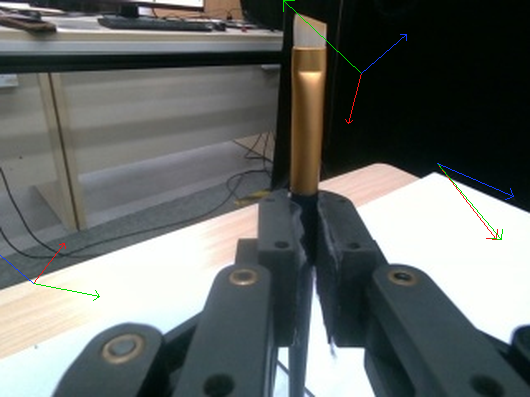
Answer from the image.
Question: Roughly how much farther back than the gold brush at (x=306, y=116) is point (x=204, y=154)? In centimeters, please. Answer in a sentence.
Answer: From the viewpoint, point (x=204, y=154) is farther than the gold brush at (x=306, y=116) by approximately 194 cm.

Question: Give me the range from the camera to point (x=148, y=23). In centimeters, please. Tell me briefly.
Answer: Measured from the camera, point (x=148, y=23) is 144 cm away.

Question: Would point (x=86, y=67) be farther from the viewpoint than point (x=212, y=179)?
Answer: Nope

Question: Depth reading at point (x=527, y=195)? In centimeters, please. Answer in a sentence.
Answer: The distance between the camera and point (x=527, y=195) comes out to 110 cm.

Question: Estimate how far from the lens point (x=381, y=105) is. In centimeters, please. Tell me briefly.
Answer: Point (x=381, y=105) appears at a camera distance of 146 cm.

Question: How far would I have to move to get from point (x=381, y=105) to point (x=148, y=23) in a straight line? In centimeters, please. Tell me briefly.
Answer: The estimated distance from point (x=148, y=23) to point (x=381, y=105) is 100 cm.

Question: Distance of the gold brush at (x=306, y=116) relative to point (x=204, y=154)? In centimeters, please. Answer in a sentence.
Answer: distance from point (x=204, y=154) to the gold brush at (x=306, y=116) is roughly 198 cm

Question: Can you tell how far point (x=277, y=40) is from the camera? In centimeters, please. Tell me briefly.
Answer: Measured from the camera, point (x=277, y=40) is 167 cm away.

